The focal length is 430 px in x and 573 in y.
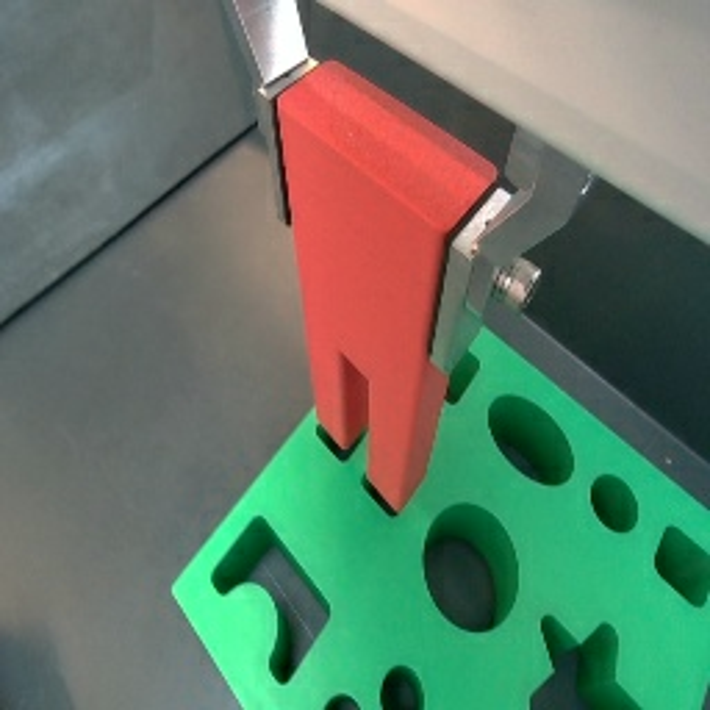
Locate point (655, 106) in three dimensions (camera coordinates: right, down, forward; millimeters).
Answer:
(43, -26, 60)

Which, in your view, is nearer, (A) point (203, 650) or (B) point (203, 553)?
(B) point (203, 553)

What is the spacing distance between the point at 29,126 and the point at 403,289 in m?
0.43

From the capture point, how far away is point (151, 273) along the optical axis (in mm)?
403

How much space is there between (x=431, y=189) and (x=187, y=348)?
303 mm

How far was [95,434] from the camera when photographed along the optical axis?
33.4 centimetres

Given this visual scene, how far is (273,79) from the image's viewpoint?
0.422ft

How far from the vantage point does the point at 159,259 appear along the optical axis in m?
0.41

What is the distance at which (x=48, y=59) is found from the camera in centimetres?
39.7

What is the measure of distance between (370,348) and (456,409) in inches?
5.47

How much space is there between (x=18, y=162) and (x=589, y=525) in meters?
0.50

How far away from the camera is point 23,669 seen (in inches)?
10.53

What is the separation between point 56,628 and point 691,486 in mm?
433

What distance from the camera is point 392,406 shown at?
0.540 feet

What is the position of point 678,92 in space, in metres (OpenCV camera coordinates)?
(0.045, -0.027, 0.058)

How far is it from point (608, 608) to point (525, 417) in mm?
95

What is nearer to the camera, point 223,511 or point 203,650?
point 203,650

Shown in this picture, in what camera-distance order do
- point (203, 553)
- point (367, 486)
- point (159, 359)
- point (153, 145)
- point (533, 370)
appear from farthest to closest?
point (153, 145) > point (159, 359) > point (533, 370) > point (367, 486) > point (203, 553)

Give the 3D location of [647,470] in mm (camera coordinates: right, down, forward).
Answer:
(178, 51, 254)

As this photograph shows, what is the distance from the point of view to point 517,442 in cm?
30.8

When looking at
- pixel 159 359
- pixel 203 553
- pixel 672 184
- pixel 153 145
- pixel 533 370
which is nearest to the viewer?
pixel 672 184

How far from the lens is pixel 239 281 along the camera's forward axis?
1.295 ft
